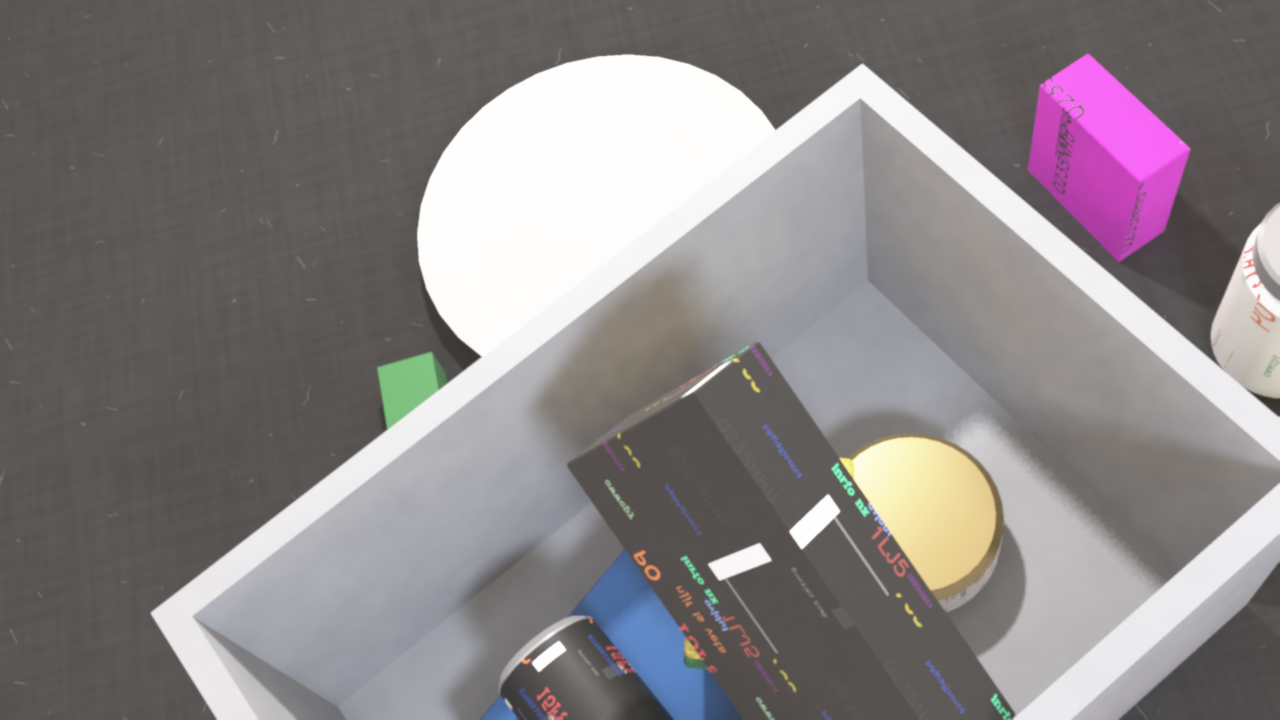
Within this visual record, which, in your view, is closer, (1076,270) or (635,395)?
(1076,270)

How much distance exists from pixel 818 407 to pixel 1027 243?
0.190m

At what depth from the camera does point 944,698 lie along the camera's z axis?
507 mm

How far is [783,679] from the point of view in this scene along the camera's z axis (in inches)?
21.12

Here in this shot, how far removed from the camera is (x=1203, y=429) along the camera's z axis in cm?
56.5

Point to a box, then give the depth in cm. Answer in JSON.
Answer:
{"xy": [1105, 157], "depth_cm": 70.8}

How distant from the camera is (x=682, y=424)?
505mm

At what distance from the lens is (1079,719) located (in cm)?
52.6

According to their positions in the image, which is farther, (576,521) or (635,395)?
(576,521)

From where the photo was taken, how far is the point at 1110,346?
1.920ft

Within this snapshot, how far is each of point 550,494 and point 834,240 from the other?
18.9cm

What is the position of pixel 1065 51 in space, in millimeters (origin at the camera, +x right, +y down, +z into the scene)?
(244, -177, 824)

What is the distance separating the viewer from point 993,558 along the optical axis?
0.670m

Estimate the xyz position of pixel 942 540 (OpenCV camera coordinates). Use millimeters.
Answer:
(141, 84, 673)

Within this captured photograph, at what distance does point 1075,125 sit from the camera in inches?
28.19

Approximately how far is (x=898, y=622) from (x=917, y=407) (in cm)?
24.9

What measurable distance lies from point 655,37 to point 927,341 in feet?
0.862

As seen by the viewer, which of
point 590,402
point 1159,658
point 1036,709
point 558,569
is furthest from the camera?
point 558,569
